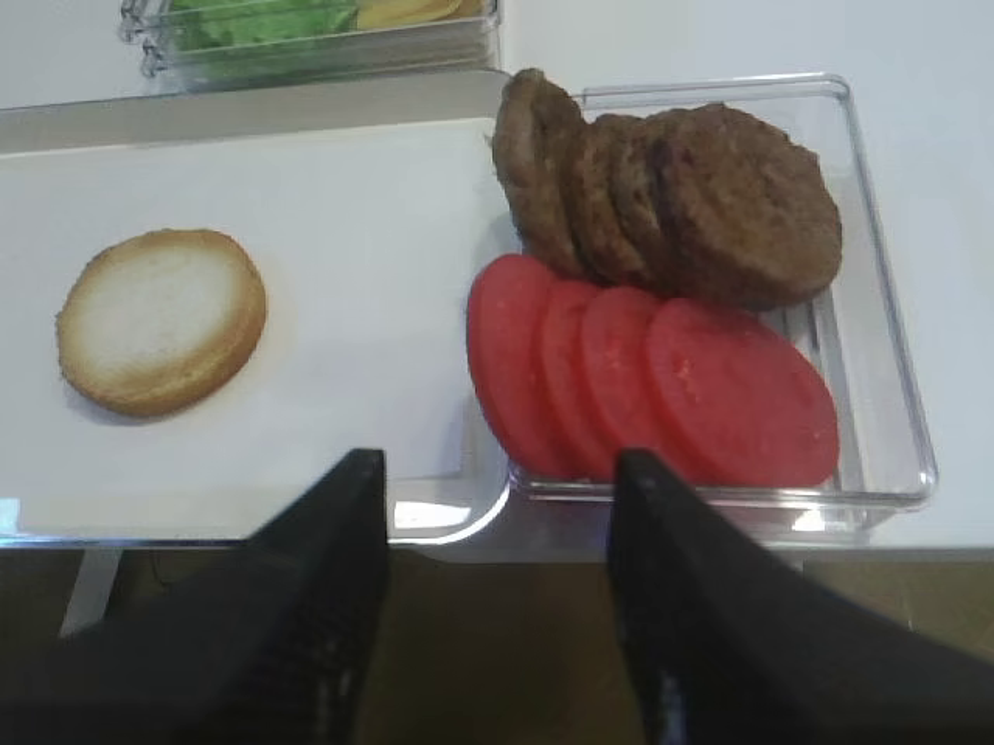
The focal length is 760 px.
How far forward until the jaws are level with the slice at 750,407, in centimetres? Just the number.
14.4
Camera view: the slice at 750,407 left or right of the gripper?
right
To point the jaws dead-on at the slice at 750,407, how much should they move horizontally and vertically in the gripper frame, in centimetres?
right 9.2 and down 5.3
